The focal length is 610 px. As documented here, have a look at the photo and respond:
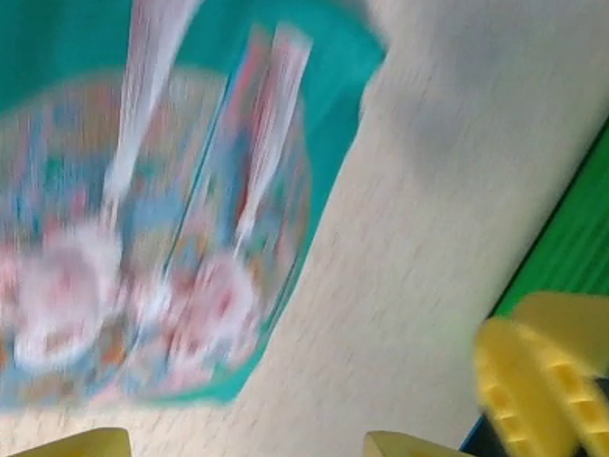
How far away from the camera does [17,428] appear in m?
0.227

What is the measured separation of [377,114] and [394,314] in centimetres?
17.1

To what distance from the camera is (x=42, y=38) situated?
141mm

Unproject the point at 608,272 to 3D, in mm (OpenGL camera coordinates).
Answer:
(248, -36, -524)

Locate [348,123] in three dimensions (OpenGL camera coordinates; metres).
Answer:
(0.018, 0.044, -0.263)

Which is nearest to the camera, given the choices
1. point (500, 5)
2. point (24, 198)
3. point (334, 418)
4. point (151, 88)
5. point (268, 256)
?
point (24, 198)

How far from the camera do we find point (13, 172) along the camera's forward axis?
0.143 metres

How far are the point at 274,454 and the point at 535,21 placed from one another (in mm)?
322

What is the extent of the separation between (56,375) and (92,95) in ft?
0.274

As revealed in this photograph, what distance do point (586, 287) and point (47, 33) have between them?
499 mm

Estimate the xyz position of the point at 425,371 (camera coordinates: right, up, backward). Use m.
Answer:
(0.103, -0.123, -0.531)

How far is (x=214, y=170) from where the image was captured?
19.4cm

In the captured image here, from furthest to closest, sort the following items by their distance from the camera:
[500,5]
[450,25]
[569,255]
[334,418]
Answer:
1. [569,255]
2. [334,418]
3. [500,5]
4. [450,25]

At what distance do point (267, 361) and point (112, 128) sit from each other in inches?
8.19

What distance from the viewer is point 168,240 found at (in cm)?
18.7

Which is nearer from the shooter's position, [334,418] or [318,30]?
[318,30]

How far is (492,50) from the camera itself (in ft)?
1.225

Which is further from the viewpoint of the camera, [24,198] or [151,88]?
[151,88]

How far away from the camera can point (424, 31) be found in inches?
12.37

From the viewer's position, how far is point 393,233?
382 millimetres

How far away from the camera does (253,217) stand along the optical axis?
21.7cm

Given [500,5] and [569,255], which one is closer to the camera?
[500,5]
